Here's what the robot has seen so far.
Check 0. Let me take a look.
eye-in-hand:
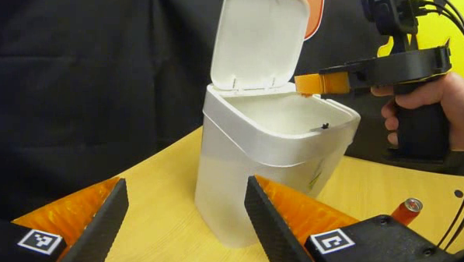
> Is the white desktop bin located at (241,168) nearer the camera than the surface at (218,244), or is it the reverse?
the white desktop bin located at (241,168)
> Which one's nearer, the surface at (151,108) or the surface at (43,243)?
the surface at (43,243)
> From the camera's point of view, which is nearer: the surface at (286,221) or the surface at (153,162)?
the surface at (286,221)
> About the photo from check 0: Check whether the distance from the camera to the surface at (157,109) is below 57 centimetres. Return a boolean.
false
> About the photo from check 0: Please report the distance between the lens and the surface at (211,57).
71.6 centimetres
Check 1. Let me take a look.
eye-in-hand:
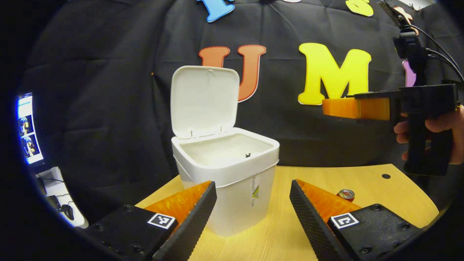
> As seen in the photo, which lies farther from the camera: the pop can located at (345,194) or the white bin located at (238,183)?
the pop can
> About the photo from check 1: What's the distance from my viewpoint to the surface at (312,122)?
58.4 centimetres
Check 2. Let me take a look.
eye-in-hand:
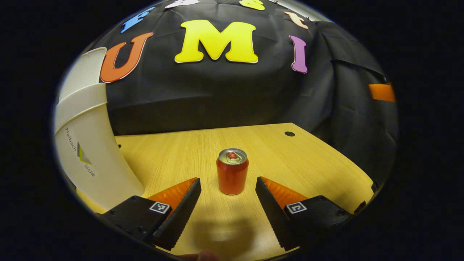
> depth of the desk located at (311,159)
33.9 centimetres
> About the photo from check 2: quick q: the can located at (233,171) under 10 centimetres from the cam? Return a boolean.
false
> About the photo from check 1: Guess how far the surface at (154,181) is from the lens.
77.8 centimetres
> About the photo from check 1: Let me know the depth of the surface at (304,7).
43.5 centimetres
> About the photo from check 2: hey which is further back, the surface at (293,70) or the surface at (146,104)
the surface at (293,70)
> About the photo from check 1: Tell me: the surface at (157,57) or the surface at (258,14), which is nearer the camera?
the surface at (258,14)
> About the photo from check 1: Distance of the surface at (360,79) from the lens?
45.8 centimetres
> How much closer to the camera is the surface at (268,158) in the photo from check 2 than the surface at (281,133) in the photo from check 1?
27.2 centimetres
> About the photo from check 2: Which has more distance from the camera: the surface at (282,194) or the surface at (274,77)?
the surface at (274,77)
